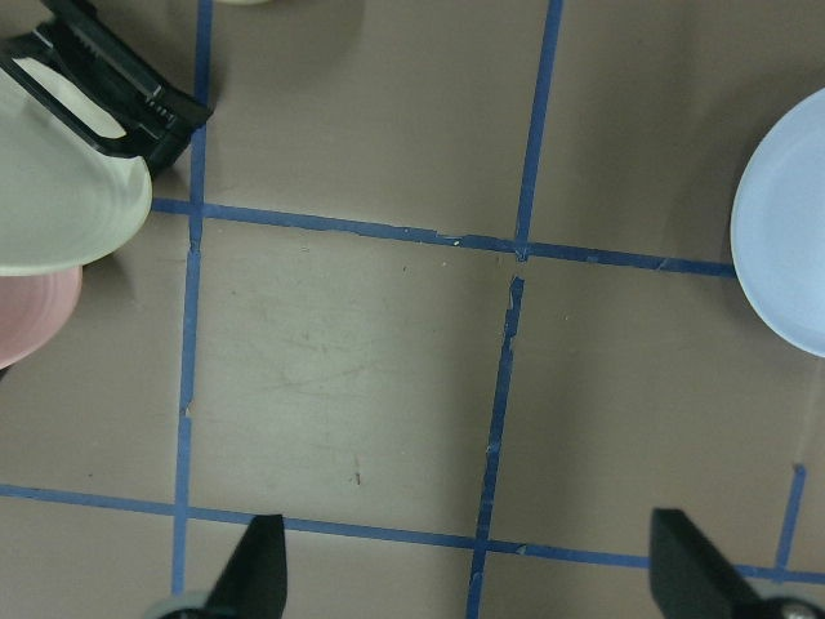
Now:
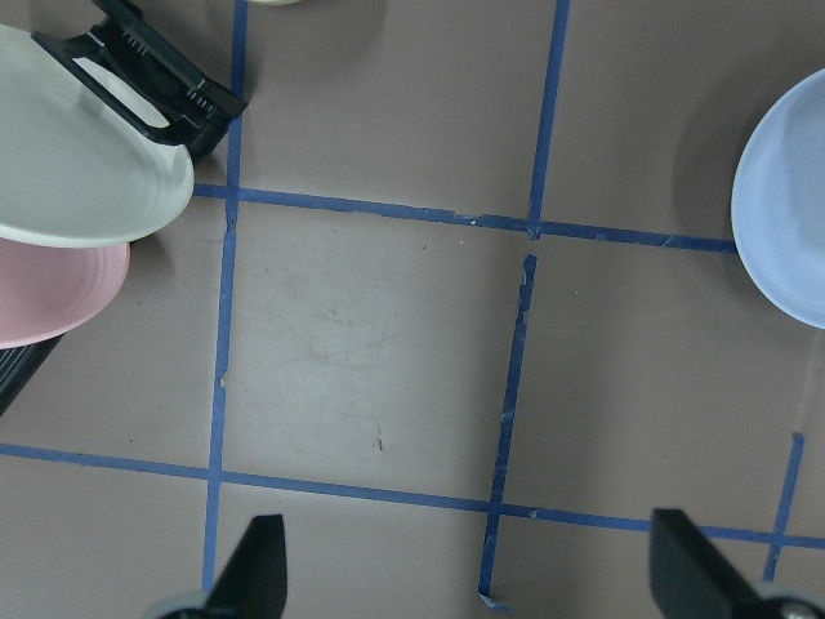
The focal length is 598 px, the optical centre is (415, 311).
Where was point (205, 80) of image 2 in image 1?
[162, 87]
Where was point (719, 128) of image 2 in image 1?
[719, 144]
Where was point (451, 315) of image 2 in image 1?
[434, 341]
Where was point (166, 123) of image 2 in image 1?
[122, 132]
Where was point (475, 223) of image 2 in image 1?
[458, 244]
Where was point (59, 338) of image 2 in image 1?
[7, 370]
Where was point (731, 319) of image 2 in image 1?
[730, 346]
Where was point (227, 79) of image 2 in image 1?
[190, 85]
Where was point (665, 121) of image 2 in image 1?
[662, 136]
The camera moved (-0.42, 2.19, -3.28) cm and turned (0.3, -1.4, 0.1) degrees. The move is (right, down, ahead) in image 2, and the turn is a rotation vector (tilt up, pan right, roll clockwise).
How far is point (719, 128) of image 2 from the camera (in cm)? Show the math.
In image 1: (719, 144)
Lens distortion: small
Corrected for the turn = (719, 144) rotated by (-0.3, 1.4, -0.1) degrees = (737, 145)
Shift in x = 737 - 719 = 18 px
Pixels from centre = 737 - 415 = 322 px
Depth = (focal length * move right - pixels from centre * move ahead) / shift = (598 * (-0.42) - 322 * (-3.28)) / 18 = (-251.16 - (-1056.16)) / 18 = 805 / 18 = 44.7 cm
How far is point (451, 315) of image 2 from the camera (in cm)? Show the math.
In image 1: (434, 341)
Lens distortion: small
Corrected for the turn = (434, 341) rotated by (-0.3, 1.4, -0.1) degrees = (449, 344)
Shift in y = 344 - 315 = 29 px
Pixels from centre = 344 - 311 = 33 px
Depth = (focal length * move down - pixels from centre * move ahead) / shift = (598 * 2.19 - 33 * (-3.28)) / 29 = (1309.62 - (-108.24)) / 29 = 1417.86 / 29 = 48.9 cm
